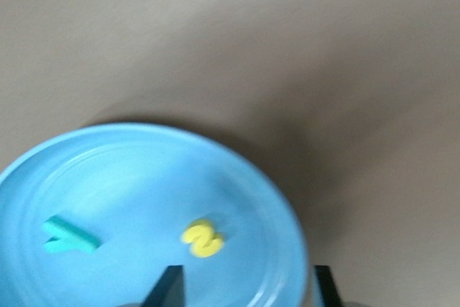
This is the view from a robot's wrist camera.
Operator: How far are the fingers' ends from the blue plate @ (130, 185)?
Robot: 3.9in
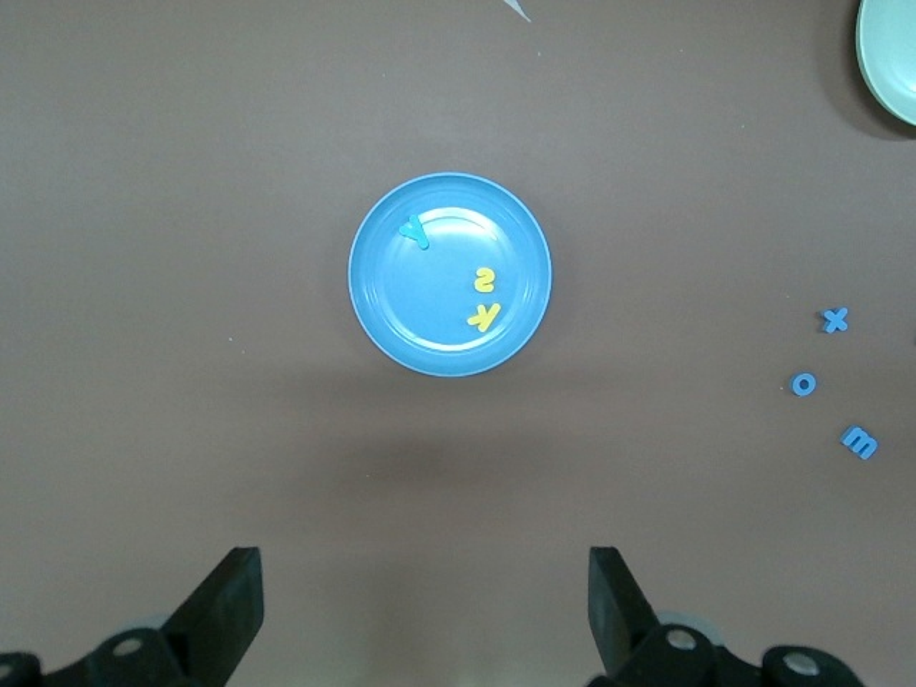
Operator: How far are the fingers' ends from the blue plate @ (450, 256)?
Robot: 16.5in
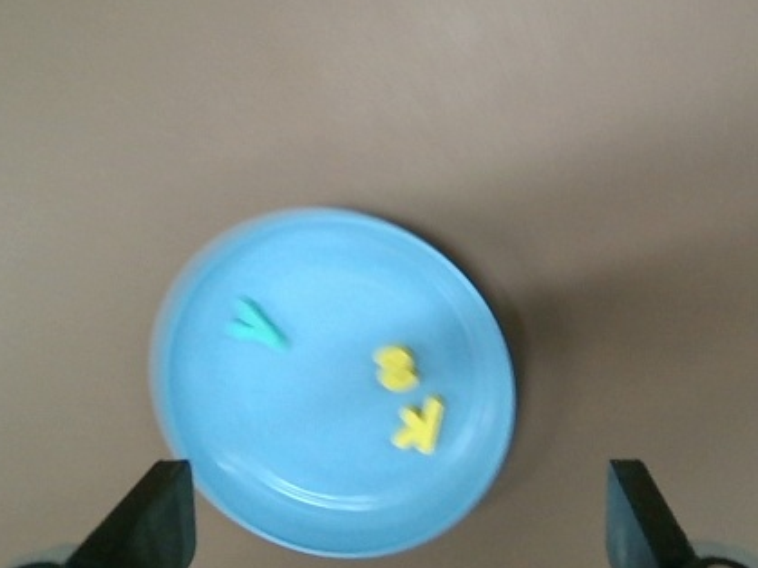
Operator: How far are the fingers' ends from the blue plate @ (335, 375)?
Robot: 9.3in
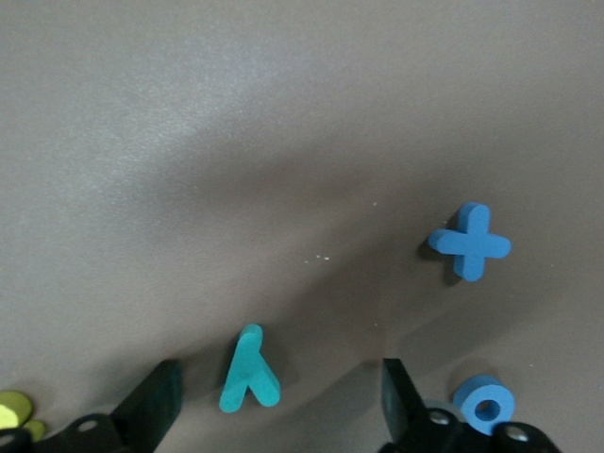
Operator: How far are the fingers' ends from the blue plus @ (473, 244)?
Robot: 3.8in
